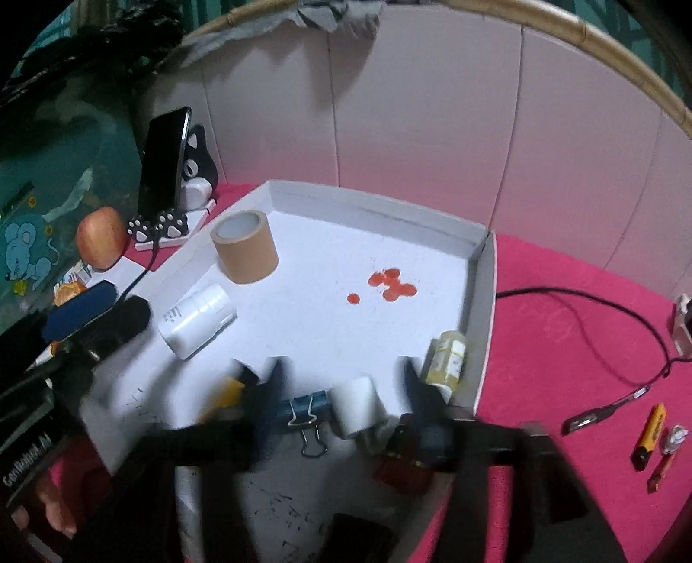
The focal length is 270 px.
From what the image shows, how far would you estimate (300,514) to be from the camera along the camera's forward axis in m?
0.112

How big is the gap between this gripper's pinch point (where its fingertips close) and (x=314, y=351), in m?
0.062

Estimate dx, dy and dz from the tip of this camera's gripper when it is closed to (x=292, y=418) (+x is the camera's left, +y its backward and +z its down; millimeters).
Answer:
(31, -14, 38)

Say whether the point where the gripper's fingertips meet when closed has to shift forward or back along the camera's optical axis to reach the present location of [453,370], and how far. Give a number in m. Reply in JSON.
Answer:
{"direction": "forward", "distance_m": 0.022}

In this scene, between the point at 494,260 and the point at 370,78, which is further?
the point at 370,78

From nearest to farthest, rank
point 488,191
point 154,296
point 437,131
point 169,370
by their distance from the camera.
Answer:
1. point 169,370
2. point 154,296
3. point 437,131
4. point 488,191

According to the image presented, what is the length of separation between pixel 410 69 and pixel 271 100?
17.1cm

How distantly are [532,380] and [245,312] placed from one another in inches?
9.42

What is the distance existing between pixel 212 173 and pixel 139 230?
0.126 metres

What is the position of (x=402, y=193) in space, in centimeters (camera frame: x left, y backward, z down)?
(-7.1, -30.0, -11.9)

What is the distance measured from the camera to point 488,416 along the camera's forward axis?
149 millimetres

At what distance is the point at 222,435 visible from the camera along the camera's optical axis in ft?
0.215

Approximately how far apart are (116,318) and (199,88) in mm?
372

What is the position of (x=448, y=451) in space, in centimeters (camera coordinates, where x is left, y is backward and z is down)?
(-3.2, -6.7, 4.9)

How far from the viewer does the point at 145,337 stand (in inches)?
7.64

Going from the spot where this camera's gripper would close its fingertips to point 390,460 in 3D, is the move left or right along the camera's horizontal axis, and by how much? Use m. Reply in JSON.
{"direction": "right", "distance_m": 0.023}

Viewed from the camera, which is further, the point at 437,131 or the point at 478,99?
the point at 437,131

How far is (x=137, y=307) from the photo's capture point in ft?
0.306

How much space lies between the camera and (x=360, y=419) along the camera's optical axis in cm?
12.7

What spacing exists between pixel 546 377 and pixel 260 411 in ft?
0.681

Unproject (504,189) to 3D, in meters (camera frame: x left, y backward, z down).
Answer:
(-0.181, -0.243, -0.115)

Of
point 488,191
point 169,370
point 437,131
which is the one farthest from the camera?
point 488,191

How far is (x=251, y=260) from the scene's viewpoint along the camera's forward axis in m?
0.214

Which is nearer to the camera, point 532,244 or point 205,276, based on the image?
point 205,276

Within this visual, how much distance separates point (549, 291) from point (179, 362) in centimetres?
35.1

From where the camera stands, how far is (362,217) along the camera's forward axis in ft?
0.878

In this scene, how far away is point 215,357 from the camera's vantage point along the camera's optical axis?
0.602 feet
